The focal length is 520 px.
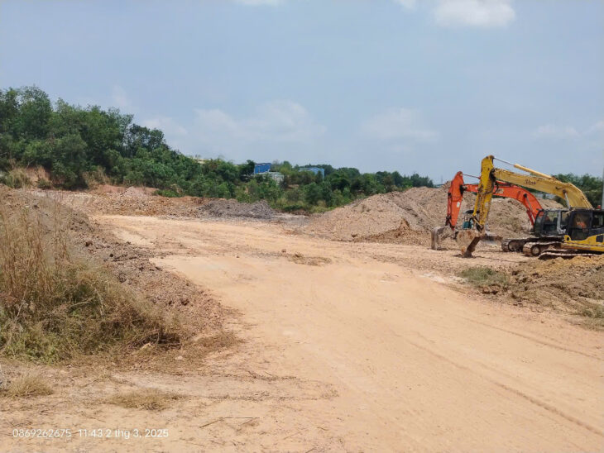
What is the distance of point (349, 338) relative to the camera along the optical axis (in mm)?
7797

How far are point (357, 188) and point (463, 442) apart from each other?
1518 inches

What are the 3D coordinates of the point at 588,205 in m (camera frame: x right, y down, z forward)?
(9.22, -0.68, 16.84)

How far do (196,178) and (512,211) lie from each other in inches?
909

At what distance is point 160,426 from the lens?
14.6ft

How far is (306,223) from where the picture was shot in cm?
2694

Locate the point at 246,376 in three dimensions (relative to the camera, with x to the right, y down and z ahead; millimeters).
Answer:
(-636, 1736, 6055)

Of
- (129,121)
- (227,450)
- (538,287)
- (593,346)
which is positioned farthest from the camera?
(129,121)

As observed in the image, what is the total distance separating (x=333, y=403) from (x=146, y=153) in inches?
1489

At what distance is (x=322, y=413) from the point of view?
5023 millimetres

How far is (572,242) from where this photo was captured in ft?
52.9

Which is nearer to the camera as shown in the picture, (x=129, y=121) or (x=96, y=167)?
(x=96, y=167)

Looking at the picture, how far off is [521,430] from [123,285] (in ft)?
17.0

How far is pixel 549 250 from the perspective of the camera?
17.1 metres

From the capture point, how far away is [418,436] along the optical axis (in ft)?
15.3

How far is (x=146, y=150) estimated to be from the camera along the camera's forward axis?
40.9m

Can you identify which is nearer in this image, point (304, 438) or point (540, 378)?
point (304, 438)

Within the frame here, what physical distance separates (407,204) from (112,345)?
22.8 meters

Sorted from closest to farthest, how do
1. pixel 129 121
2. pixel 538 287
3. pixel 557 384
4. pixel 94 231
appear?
pixel 557 384, pixel 538 287, pixel 94 231, pixel 129 121

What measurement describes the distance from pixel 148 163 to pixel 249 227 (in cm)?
1762

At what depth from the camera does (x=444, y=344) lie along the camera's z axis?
301 inches

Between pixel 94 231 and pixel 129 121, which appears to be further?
pixel 129 121

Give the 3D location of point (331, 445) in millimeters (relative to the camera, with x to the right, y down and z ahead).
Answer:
(245, 1835, 4375)
